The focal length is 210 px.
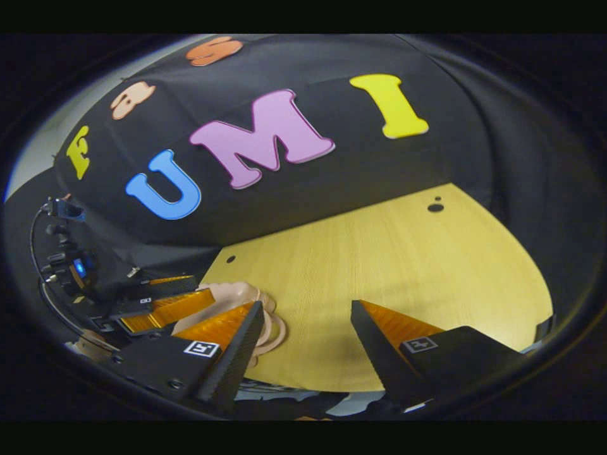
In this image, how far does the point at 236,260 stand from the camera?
0.809m

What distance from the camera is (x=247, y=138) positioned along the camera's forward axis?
54.1 centimetres

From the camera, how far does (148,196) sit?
1.969 feet

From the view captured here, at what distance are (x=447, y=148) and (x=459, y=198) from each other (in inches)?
8.24

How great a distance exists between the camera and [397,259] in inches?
19.04

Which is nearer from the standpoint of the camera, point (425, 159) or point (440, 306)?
point (440, 306)

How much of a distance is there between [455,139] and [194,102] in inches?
34.92

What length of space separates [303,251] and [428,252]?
1.329 ft

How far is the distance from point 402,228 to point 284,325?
46.8cm

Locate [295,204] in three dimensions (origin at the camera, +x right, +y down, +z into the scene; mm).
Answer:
(-28, -95, 717)

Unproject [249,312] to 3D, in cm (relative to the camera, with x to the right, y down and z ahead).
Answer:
(-4.0, 7.1, 13.1)

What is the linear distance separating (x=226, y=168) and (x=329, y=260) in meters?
0.472

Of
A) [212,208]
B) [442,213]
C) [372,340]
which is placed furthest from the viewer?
[212,208]

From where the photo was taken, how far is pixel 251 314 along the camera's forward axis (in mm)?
128

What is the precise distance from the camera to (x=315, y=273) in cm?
57.8

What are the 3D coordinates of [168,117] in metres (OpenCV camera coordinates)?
(-0.437, -0.412, 0.446)

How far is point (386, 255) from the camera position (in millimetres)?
515

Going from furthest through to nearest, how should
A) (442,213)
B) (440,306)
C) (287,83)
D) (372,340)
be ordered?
(442,213)
(287,83)
(440,306)
(372,340)

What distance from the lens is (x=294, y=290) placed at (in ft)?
1.818

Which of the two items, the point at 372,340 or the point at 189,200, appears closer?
the point at 372,340

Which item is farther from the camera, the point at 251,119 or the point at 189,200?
the point at 189,200

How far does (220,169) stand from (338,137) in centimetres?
39.6

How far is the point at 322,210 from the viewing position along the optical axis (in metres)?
0.737
